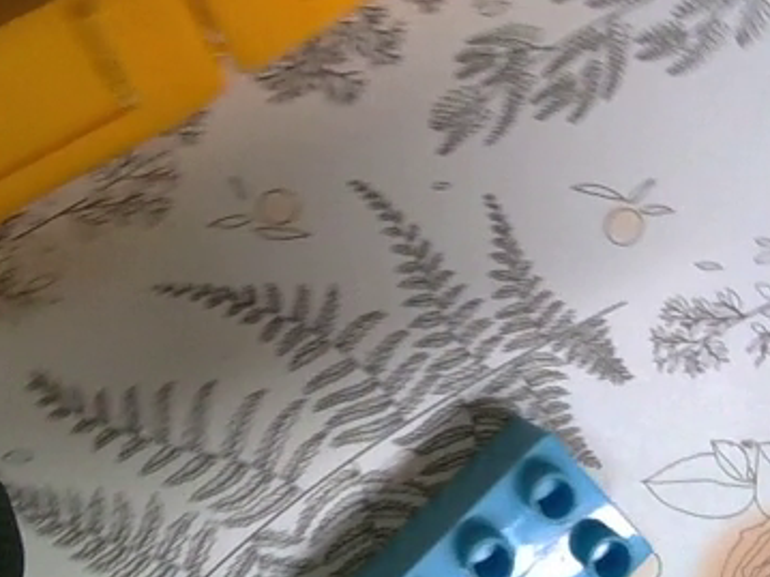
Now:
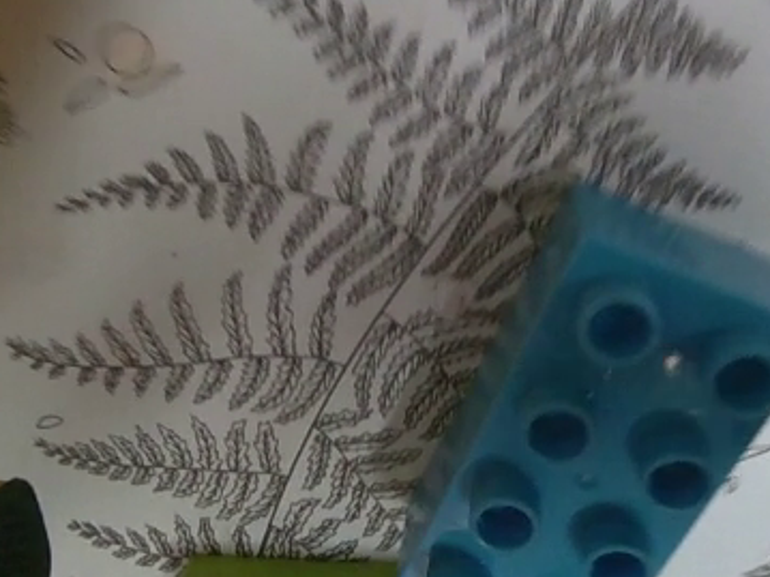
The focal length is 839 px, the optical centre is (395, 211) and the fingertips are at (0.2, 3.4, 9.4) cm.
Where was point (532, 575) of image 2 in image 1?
out of view
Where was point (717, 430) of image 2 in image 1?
out of view
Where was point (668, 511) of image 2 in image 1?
out of view
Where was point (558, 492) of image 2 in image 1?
out of view
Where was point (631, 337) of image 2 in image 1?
[559, 507]
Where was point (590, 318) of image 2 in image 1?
[536, 488]
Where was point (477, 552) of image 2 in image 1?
out of view
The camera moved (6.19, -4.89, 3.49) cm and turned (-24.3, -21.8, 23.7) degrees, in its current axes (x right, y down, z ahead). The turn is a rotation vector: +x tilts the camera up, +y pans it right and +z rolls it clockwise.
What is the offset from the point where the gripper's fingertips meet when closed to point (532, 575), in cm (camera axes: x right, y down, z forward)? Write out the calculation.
Match in image 1: out of view, so can't triangulate
Depth: about 11.7 cm
Right of the camera = (x - centre x) * depth / focal length = (532 - 395) * 11.7 / 839 = 1.9 cm
Down from the camera = (y - centre y) * depth / focal length = (575 - 211) * 11.7 / 839 = 5.1 cm
Offset = (right, down, depth) - fingertips = (1.9, 5.1, 11.7) - (0.2, 3.4, 9.4) = (1.7, 1.7, 2.3) cm
Would closing now pinch that exact spot? no
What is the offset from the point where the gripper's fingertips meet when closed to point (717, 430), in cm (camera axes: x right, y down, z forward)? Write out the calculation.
Match in image 1: out of view, so can't triangulate
Depth: about 10.1 cm
Right of the camera = (x - centre x) * depth / focal length = (717 - 395) * 10.1 / 839 = 3.9 cm
Down from the camera = (y - centre y) * depth / focal length = (430 - 211) * 10.1 / 839 = 2.6 cm
Offset = (right, down, depth) - fingertips = (3.9, 2.6, 10.1) - (0.2, 3.4, 9.4) = (3.7, -0.8, 0.7) cm
Would closing now pinch that exact spot? maybe
